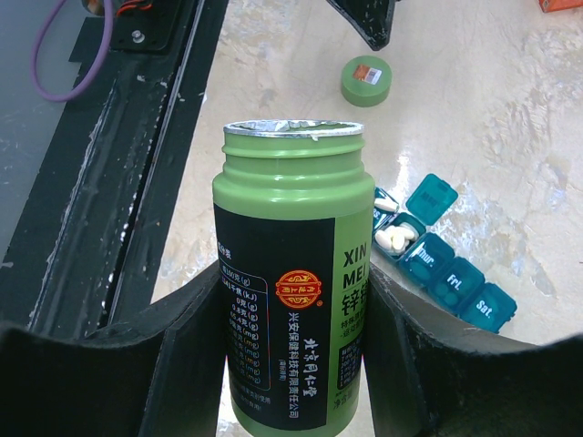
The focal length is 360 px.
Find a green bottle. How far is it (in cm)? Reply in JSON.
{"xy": [294, 190], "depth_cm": 9.0}
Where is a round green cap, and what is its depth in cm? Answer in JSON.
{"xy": [367, 76], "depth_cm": 34.7}
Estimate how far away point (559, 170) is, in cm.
31.8
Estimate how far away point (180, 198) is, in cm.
34.6
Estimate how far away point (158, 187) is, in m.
0.36
